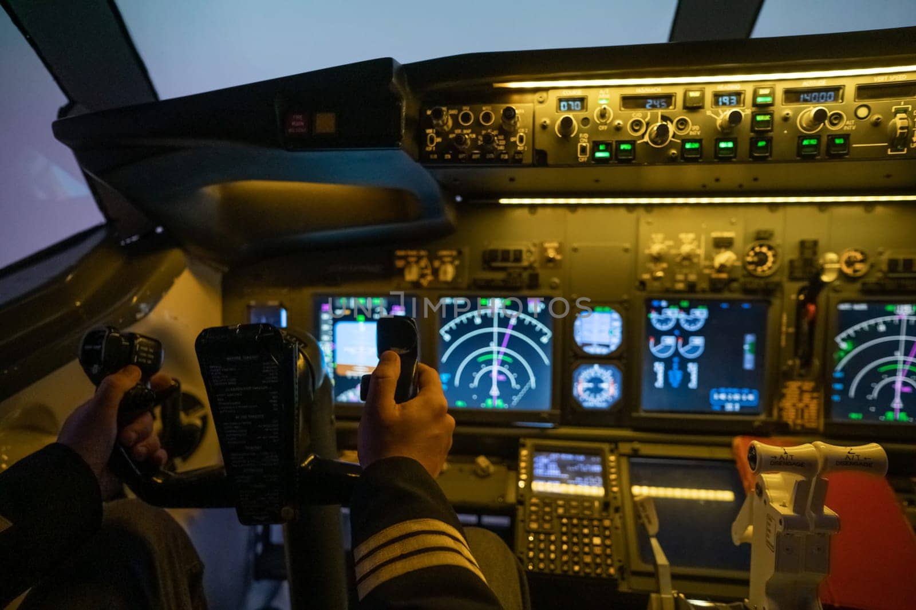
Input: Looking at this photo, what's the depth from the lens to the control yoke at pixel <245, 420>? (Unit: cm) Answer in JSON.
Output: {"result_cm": 62.7}
